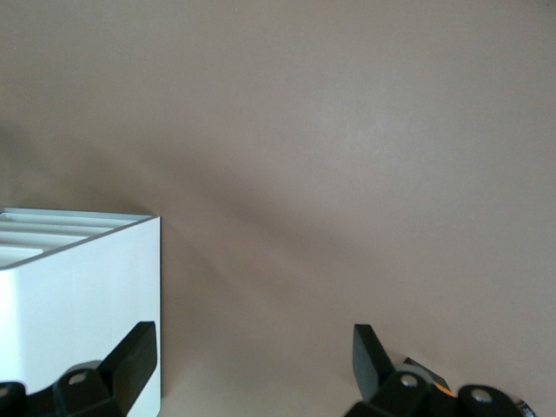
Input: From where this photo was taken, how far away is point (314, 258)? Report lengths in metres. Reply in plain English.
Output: From the lens, point (314, 258) is about 0.523 m away.
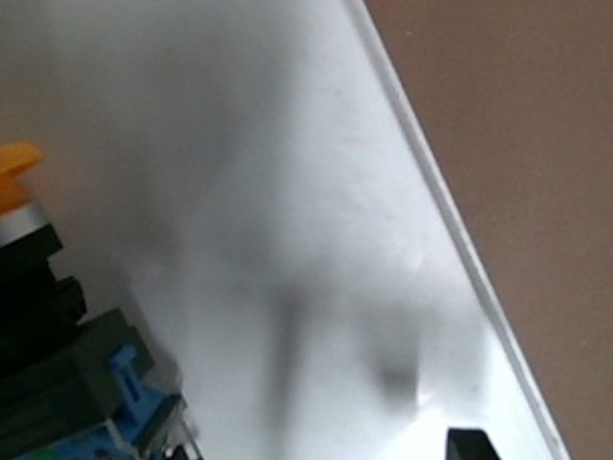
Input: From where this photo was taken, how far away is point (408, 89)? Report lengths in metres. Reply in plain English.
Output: From the lens, point (408, 89) is about 0.219 m away.
